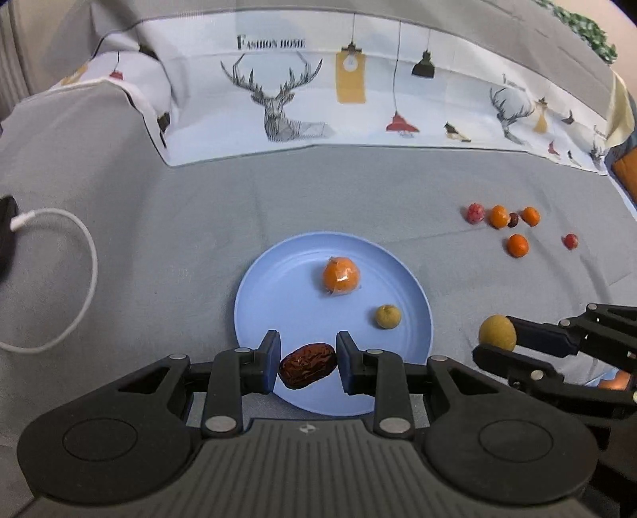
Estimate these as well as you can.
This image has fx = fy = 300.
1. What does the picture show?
A black gripper holds a wrinkled dark-red date in front of a plate with two small fruits, on a grey cloth with more small fruits scattered around.
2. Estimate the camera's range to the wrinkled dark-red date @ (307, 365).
12.5 cm.
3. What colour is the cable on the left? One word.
White
